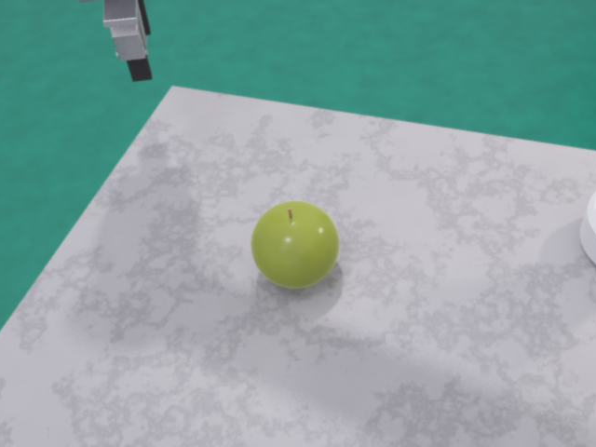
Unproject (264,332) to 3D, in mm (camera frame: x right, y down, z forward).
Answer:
(-25, 82, 521)

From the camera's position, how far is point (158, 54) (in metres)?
1.81

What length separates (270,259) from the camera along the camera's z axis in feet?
1.66

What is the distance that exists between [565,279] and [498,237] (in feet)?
0.20

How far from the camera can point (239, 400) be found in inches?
19.16

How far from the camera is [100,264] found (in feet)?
1.91

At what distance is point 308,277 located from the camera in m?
0.51

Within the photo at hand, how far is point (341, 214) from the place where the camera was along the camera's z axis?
0.59 metres

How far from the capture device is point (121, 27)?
50.9 centimetres

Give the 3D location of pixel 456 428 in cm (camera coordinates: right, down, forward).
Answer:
(10.6, 13.7, 45.6)

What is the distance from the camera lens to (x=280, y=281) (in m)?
0.52

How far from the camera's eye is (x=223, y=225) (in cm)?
59.4

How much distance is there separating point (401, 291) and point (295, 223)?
0.10m

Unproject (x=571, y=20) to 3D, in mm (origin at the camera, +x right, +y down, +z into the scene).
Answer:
(702, -521, 1741)
